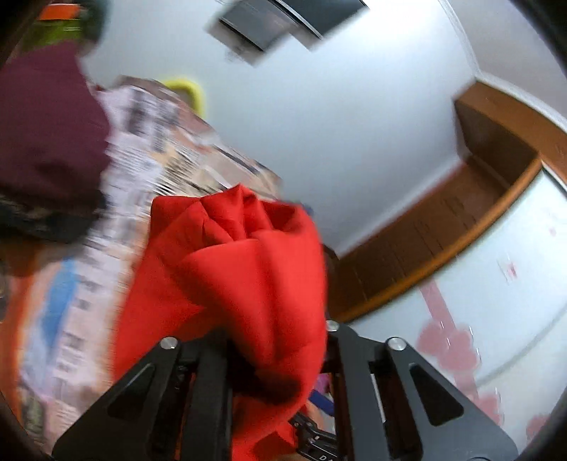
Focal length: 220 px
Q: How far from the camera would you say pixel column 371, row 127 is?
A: approximately 1.39 m
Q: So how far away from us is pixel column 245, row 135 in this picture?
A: approximately 1.34 m
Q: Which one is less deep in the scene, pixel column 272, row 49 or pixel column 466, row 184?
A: pixel column 272, row 49
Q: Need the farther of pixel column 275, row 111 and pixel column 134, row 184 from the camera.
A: pixel column 275, row 111
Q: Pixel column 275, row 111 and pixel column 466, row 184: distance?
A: approximately 1.78 m
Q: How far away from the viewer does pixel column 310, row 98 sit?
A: approximately 1.21 m
